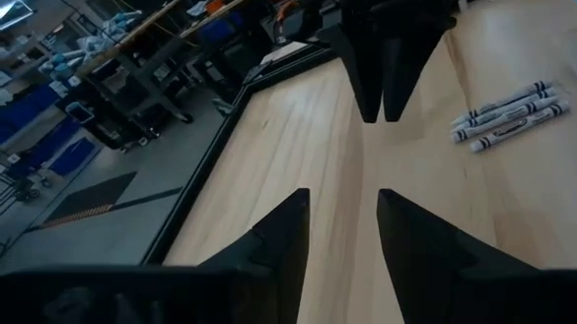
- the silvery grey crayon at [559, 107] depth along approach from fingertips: 16.2 cm
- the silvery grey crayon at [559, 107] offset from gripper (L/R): right: 19.0 cm
